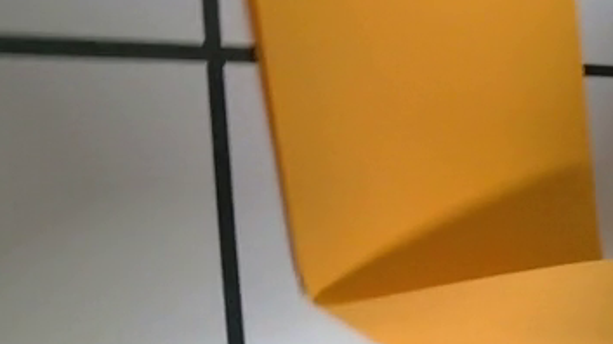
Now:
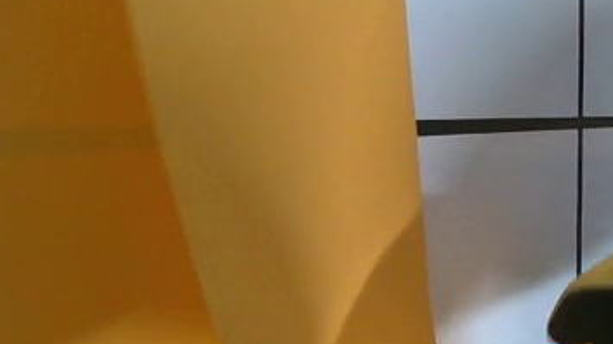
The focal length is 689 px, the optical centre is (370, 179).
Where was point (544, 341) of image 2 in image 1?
out of view
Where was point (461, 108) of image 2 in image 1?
[607, 59]
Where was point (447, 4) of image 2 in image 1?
out of view
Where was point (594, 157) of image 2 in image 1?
out of view
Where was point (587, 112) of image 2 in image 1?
out of view
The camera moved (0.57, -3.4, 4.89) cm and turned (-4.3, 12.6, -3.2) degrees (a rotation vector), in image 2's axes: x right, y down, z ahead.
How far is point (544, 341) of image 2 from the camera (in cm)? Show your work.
In image 1: out of view, so can't triangulate
Depth ≈ 21.8 cm
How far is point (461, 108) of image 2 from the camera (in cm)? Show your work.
In image 1: (607, 59)
Lens distortion: small
Without the rotation = (607, 59) rotated by (4.3, -12.6, 3.2) degrees = (457, 21)
Disparity in y = 21 - 108 = -87 px
Pixels from centre = 21 - 179 = -158 px
Depth = (focal length · move down - pixels from centre · move ahead) / disparity = (689 · (-3.4) - (-158) · 4.89) / (-87) = (-2342.6 - (-772.62)) / (-87) = -1569.98 / (-87) = 18.0 cm
